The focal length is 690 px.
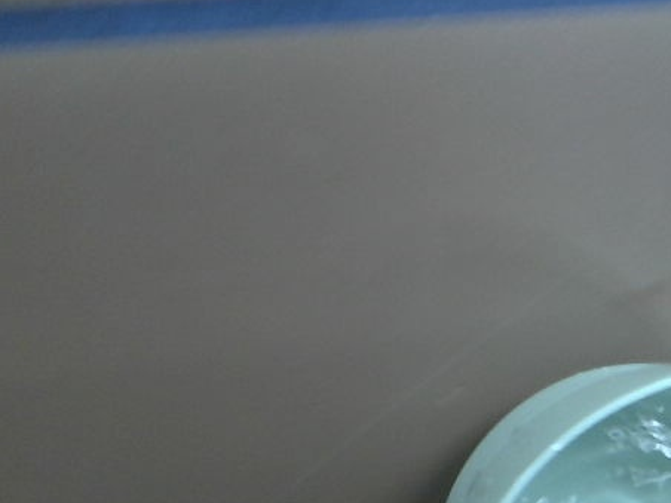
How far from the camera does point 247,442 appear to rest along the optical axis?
17.5 centimetres

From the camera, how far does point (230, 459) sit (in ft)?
0.577

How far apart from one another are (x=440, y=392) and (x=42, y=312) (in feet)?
0.325

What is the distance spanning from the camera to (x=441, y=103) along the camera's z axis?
0.553 feet

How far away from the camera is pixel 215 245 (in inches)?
6.73

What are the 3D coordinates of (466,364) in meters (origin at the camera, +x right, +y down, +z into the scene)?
(0.034, 0.029, 0.175)

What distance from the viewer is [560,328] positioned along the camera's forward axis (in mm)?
174

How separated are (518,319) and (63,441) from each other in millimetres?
117

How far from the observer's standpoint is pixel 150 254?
17.1 centimetres

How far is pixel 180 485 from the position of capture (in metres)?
0.176

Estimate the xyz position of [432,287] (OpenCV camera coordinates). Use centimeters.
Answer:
(2.5, 0.9, 17.3)

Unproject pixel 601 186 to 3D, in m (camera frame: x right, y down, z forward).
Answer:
(0.068, -0.017, 0.171)

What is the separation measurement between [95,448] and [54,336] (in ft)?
0.097

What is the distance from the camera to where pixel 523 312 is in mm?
174

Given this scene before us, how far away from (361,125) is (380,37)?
0.85 inches

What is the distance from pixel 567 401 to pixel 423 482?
4.3cm

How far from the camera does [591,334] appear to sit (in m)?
0.175

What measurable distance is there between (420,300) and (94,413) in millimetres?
85
